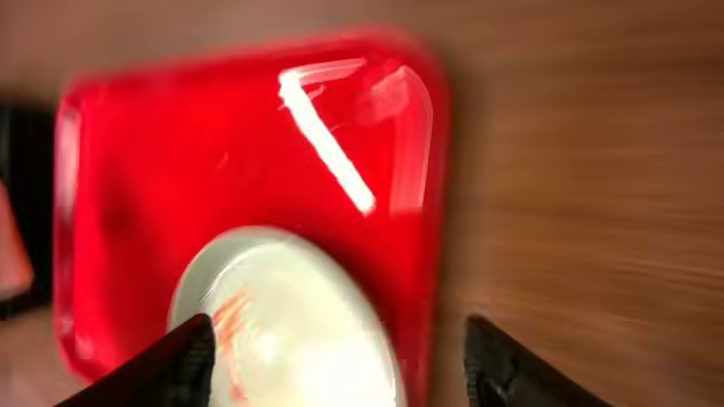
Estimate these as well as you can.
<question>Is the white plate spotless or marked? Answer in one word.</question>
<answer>Marked</answer>
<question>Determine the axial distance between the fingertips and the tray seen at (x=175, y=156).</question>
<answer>roughly 221 millimetres</answer>
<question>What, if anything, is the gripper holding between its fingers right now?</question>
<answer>Nothing, it's empty</answer>
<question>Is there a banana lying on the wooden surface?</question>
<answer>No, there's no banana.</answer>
